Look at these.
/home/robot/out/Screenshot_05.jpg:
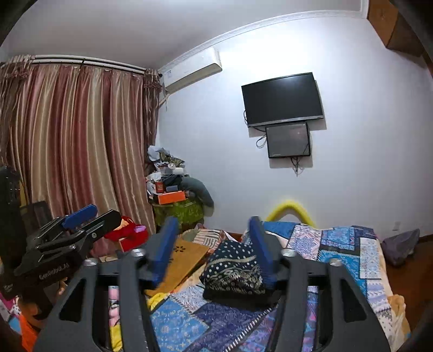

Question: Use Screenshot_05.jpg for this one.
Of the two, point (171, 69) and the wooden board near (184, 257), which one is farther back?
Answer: point (171, 69)

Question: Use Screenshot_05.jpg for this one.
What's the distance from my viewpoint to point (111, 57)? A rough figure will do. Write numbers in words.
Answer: one hundred forty centimetres

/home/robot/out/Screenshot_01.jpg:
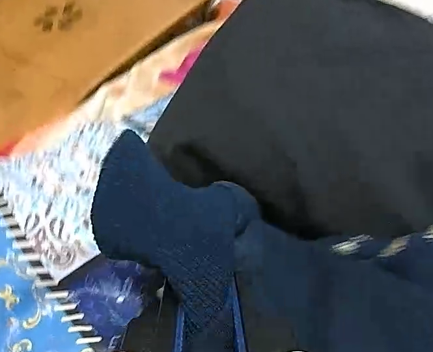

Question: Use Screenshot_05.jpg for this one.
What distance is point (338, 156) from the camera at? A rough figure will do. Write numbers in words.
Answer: one hundred eleven centimetres

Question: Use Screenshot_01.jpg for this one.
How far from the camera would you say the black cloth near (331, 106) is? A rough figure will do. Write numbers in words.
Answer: twenty-three centimetres

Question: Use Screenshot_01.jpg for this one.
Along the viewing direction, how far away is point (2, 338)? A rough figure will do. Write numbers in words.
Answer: eighteen centimetres

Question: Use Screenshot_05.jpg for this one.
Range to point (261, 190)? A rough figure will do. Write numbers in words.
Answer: one hundred fifty-seven centimetres

